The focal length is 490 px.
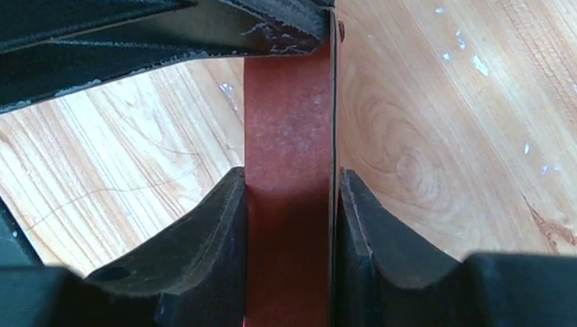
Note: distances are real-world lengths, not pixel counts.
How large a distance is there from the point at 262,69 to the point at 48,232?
0.163 meters

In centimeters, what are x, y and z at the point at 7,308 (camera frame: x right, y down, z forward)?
(-1.9, 1.0, 3.4)

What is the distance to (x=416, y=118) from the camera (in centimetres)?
19.9

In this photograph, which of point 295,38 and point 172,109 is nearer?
point 295,38

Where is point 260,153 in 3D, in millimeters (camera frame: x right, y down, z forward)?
(-7, -3, 124)

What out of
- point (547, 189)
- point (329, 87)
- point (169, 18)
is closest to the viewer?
point (169, 18)

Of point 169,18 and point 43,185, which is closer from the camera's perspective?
point 169,18

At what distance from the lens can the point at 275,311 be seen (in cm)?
13.1

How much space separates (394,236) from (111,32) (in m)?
0.066

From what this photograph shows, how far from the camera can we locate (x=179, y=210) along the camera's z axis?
21.9 cm

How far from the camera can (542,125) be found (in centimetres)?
19.3

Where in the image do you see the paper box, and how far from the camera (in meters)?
(288,163), 0.123 meters

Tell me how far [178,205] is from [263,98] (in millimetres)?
113

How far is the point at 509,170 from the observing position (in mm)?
197

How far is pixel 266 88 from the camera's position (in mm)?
119

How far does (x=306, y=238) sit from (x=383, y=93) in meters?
0.092

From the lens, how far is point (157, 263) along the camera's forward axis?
0.267 feet

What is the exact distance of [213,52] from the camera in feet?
0.342
